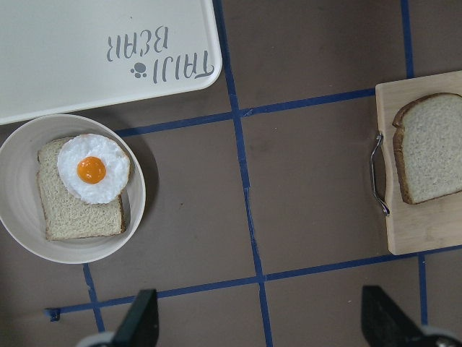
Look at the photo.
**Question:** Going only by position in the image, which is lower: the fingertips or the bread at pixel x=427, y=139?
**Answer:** the fingertips

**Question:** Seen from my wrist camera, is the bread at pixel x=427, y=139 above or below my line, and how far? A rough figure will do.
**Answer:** up by 71 mm

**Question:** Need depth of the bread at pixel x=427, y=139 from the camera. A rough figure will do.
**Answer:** 436 mm

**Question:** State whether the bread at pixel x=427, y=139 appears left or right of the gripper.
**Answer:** right

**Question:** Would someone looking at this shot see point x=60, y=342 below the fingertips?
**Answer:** yes

